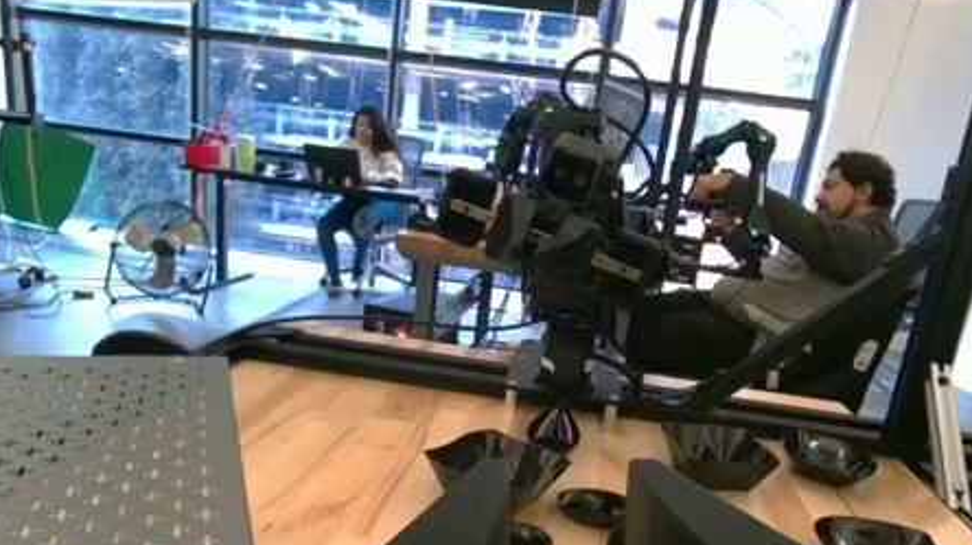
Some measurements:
How far ahead along the tool axis is the perforated stand at (12, 497) from the TCP, in centimetres? Answer in JSON. -> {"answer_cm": 9.2}
What horizontal-and-vertical displacement aligns the gripper with the perforated stand at (12, 497), in centimetres? Answer in JSON. Positive means right and down. -> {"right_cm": -16.3, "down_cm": 5.4}
